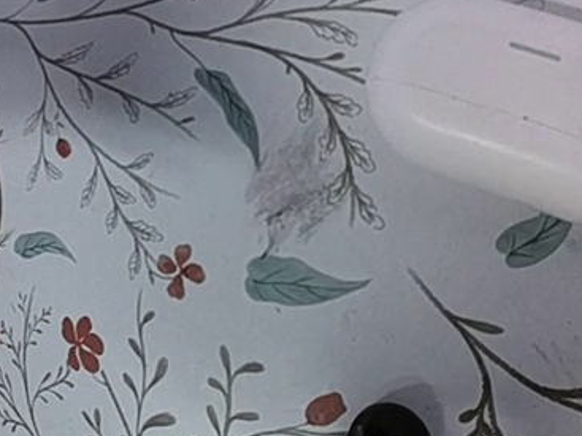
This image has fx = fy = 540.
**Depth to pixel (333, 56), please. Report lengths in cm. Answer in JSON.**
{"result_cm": 13.2}

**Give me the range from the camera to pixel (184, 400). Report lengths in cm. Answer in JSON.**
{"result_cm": 14.4}

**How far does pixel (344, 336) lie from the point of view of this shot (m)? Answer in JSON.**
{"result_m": 0.127}

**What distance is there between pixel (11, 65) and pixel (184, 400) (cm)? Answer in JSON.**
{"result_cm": 14.0}

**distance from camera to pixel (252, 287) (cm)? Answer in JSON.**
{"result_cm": 13.7}

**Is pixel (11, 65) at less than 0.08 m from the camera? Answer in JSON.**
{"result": false}

